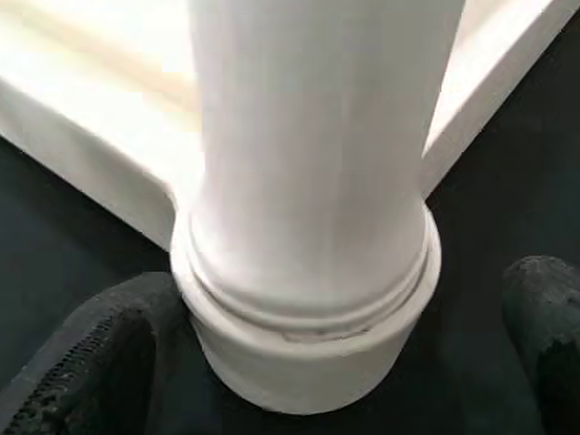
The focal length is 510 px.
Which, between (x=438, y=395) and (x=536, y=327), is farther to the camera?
(x=438, y=395)

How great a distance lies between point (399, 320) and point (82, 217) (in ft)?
0.329

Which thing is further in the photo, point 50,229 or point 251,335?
point 50,229

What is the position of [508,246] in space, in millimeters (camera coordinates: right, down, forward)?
(63, 8, 146)

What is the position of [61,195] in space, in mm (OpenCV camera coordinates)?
(-68, -7, 153)

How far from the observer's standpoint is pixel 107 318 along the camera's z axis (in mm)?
73

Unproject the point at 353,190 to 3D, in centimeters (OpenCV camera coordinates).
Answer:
(0.8, -0.4, 6.5)

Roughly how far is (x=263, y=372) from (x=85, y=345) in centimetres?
3.2

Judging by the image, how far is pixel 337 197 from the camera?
6.6 centimetres

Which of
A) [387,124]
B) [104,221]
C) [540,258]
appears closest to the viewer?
[387,124]

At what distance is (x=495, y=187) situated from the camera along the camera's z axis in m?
0.159

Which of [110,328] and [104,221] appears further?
[104,221]

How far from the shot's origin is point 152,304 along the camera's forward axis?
0.081 metres

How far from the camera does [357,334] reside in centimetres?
8.0

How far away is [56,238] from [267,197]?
0.331ft

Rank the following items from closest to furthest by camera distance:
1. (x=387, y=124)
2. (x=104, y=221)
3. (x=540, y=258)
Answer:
(x=387, y=124) → (x=540, y=258) → (x=104, y=221)

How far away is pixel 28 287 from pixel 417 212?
0.108 metres

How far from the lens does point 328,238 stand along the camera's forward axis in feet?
0.231

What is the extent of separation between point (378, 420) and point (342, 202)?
0.069m

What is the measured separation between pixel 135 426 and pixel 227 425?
44 mm

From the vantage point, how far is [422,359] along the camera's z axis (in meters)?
0.122

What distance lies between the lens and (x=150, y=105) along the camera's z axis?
0.120 metres

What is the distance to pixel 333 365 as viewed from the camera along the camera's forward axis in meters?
0.082
